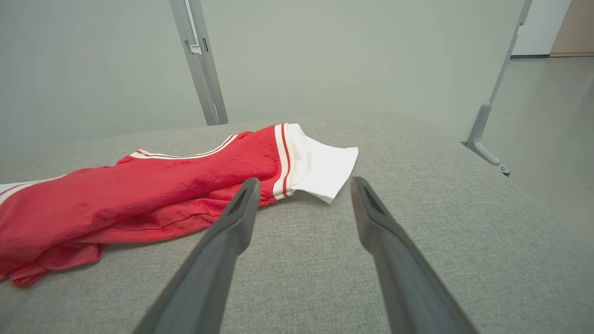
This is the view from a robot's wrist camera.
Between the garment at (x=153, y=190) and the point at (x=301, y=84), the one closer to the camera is the garment at (x=153, y=190).
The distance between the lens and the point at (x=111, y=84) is 676 millimeters.
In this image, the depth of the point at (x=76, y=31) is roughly 591 millimeters.
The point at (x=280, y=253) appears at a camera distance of 207 millimeters.
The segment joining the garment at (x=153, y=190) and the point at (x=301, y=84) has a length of 617 millimeters.
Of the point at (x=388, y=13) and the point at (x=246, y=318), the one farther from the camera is the point at (x=388, y=13).
